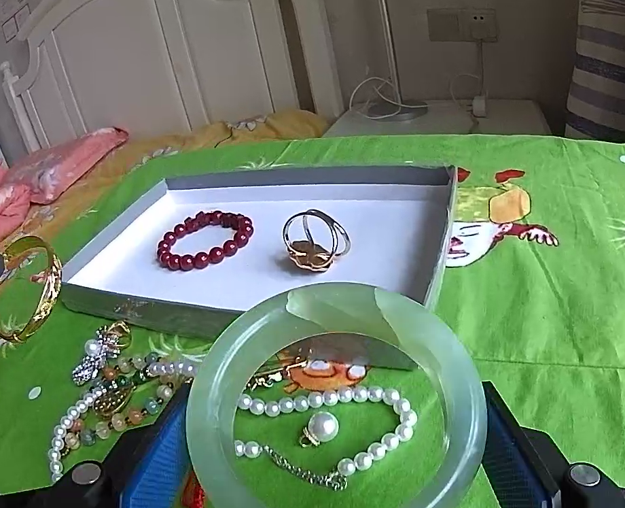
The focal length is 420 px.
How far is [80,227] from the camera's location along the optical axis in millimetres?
455

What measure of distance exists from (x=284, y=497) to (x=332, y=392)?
0.055m

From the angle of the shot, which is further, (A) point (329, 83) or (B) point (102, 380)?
(A) point (329, 83)

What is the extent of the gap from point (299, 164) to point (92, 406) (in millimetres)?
315

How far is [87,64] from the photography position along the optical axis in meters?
1.289

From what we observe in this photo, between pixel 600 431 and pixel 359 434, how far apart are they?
0.365 ft

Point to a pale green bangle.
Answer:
[337,426]

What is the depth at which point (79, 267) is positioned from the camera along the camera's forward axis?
0.323 m

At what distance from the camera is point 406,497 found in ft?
0.478

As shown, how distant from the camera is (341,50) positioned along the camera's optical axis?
3.430 feet

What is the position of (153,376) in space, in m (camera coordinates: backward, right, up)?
(-0.231, -0.096, -0.072)

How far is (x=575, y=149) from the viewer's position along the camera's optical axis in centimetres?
34.8

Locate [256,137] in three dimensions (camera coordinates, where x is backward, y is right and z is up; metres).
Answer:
(-1.034, -0.144, 0.296)

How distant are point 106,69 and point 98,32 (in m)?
0.145

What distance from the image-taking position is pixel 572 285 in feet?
0.705

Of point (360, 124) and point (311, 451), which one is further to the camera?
point (360, 124)

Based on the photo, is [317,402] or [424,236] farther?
[424,236]

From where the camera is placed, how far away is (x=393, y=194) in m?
0.328
